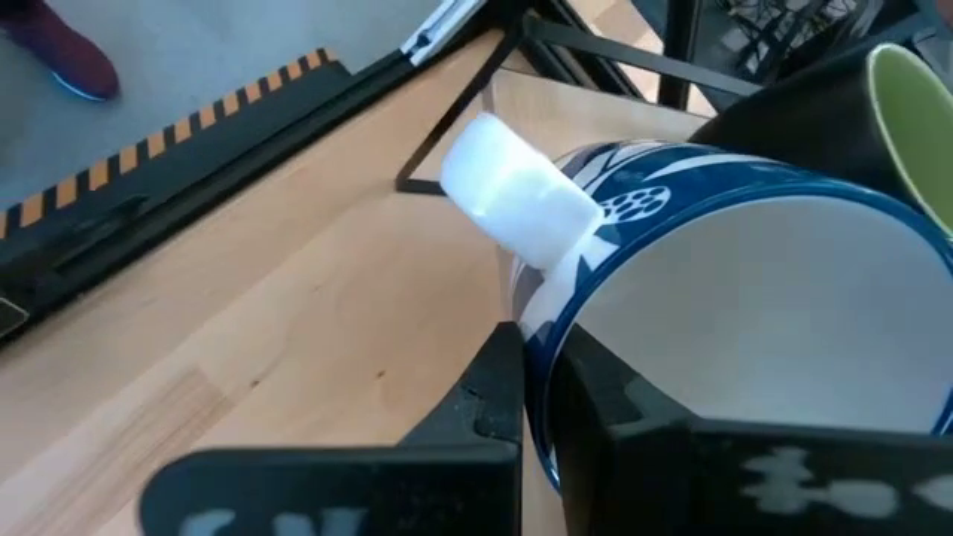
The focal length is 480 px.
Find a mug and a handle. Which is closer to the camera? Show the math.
Mug: pixel (852, 121), depth ≈ 15.6 cm
Handle: pixel (521, 200), depth ≈ 9.1 cm
Depths: 9.1 < 15.6
Closer: handle
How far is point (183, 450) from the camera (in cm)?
26.3
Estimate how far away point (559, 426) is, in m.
0.083
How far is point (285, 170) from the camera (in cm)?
32.8
